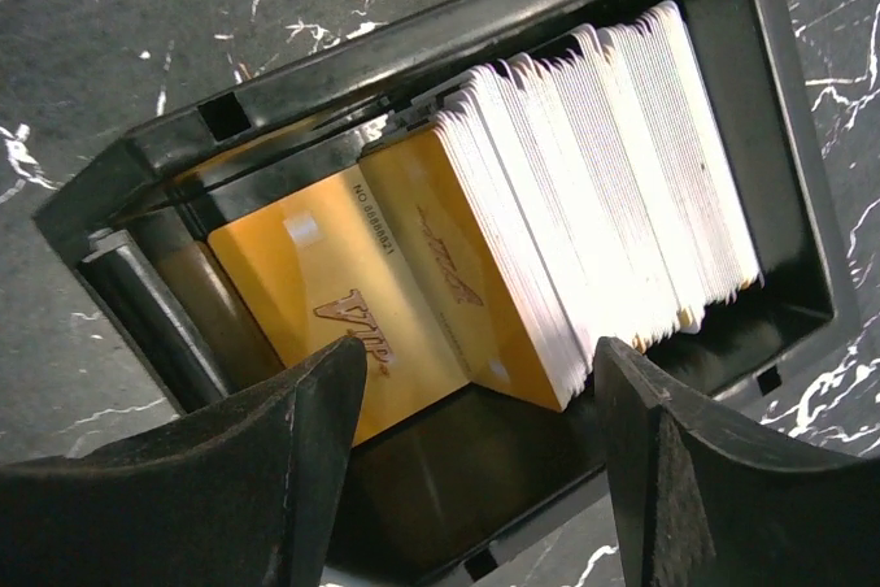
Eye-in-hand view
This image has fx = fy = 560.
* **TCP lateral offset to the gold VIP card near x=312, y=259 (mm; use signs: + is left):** 53
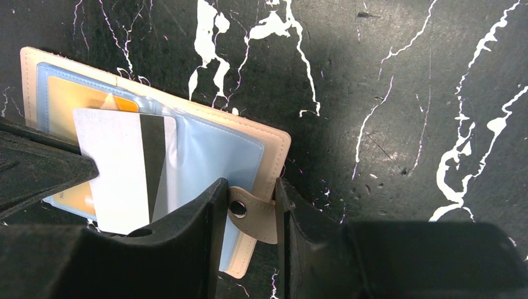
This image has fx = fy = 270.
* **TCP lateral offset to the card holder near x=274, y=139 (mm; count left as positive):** -13
